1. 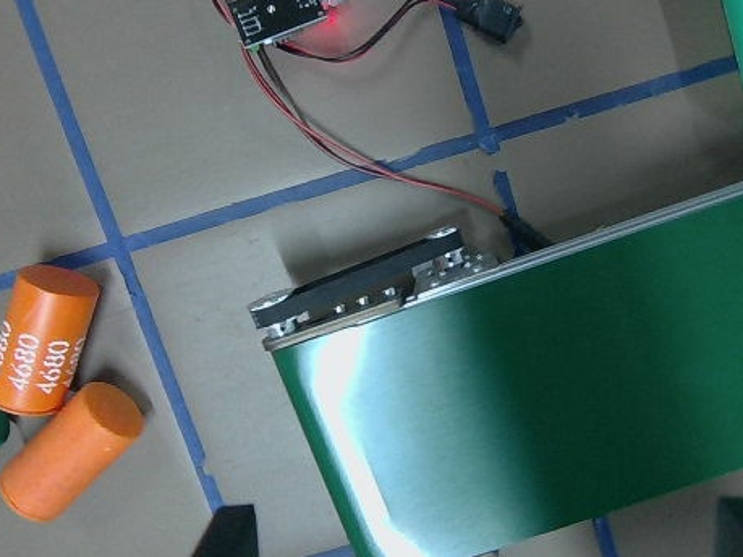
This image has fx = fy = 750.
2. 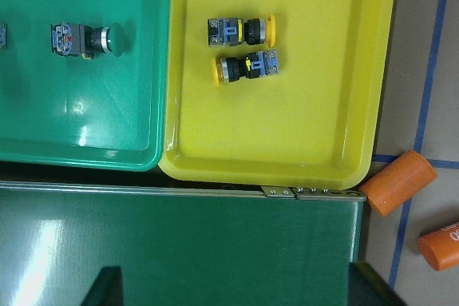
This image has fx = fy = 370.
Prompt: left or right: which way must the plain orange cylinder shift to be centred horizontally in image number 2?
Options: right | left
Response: left

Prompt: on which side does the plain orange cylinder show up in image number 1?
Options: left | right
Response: left

